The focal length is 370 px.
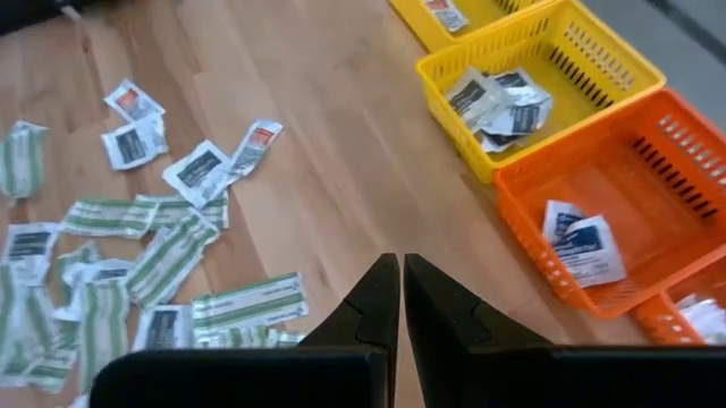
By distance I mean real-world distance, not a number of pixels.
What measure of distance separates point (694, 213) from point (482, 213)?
157mm

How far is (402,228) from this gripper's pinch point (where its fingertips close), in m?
0.191

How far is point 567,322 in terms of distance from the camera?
0.262m

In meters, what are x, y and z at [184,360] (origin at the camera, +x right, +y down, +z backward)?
(-0.018, 0.015, -0.034)

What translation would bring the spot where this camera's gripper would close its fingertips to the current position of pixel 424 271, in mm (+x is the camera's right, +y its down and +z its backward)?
(3, -2, 19)

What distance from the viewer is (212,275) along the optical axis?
11.61 inches

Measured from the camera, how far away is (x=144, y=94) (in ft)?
1.225

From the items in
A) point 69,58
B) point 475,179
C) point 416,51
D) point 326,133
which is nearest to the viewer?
point 475,179

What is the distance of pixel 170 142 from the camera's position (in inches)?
13.72

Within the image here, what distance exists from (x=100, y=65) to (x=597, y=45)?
1.613ft

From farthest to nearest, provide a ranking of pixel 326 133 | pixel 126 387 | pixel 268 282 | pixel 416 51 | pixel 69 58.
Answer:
pixel 69 58 → pixel 416 51 → pixel 326 133 → pixel 268 282 → pixel 126 387

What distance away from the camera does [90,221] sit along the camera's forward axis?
32.0 cm

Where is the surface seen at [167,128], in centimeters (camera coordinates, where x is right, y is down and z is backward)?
(-19.8, -7.3, -35.5)

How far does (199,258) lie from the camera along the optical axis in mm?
297

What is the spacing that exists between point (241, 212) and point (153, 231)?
0.247 feet

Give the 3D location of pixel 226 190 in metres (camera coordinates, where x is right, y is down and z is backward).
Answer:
(-0.127, -0.011, -0.323)

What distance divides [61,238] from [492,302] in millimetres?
364

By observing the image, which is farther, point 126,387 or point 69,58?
point 69,58

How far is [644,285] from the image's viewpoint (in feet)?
0.724

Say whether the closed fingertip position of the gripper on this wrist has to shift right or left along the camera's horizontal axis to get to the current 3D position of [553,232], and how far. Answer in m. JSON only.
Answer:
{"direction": "right", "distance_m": 0.129}

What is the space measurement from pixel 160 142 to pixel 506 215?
1.046 ft

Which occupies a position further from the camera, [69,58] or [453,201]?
[69,58]

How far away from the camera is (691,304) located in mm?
247

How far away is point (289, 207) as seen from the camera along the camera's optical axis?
313 millimetres

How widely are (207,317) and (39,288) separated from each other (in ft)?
0.490

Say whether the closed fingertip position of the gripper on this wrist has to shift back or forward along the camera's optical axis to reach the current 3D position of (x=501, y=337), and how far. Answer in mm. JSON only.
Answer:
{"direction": "back", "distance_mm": 50}

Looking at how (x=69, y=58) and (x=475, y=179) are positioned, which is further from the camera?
(x=69, y=58)
